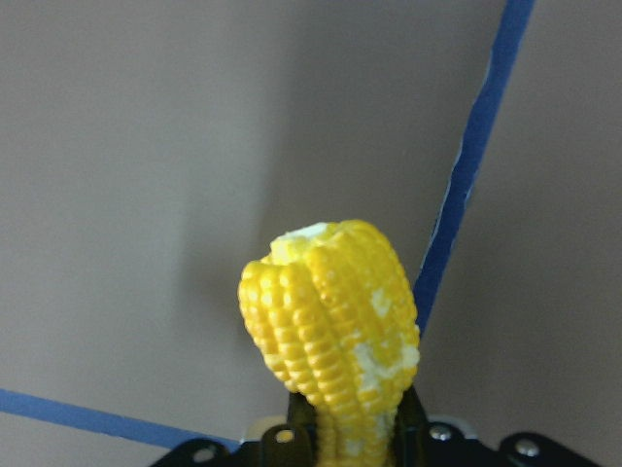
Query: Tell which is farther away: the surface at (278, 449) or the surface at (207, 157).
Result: the surface at (207, 157)
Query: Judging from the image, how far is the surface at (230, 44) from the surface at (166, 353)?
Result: 12.3 cm
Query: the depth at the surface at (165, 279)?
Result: 17.9 cm
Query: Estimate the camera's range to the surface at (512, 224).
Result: 18.0 cm
